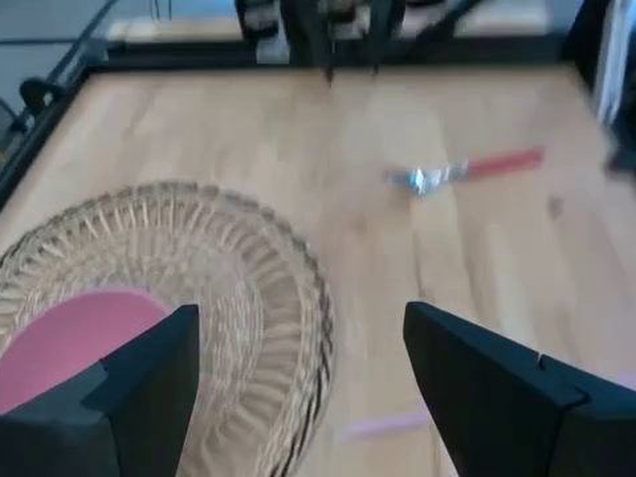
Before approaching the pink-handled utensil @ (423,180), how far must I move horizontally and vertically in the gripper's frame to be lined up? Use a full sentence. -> In the end effector's frame, pointing the fingers straight at the pink-handled utensil @ (423,180) calls for a shift of 17 centimeters to the right and 4 centimeters down.
